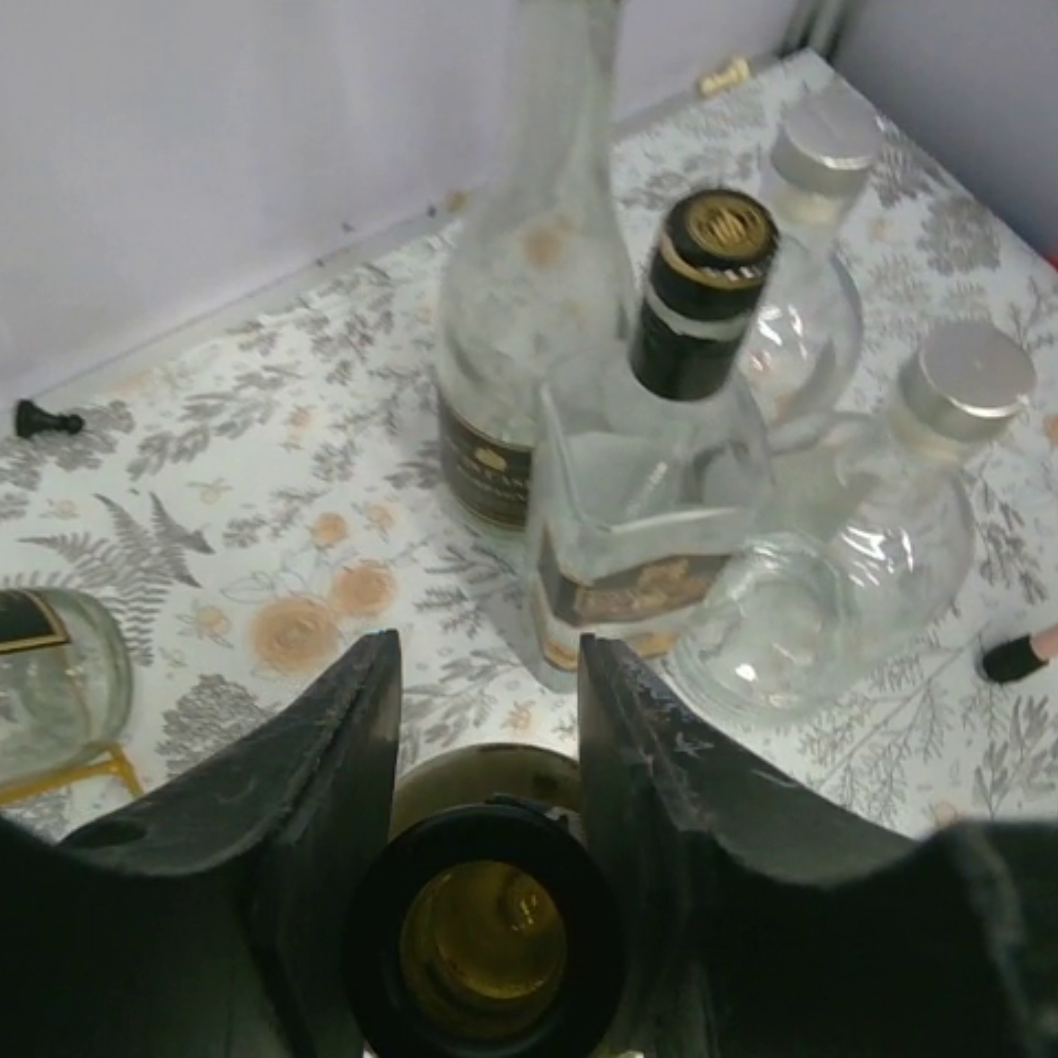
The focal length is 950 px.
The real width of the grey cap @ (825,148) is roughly 32 mm.
